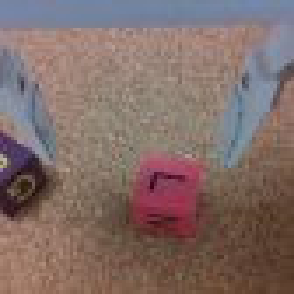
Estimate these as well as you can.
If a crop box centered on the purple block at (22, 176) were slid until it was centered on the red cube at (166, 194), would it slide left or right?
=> Right.
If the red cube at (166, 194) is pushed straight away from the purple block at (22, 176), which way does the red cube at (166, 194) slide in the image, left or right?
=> Right.
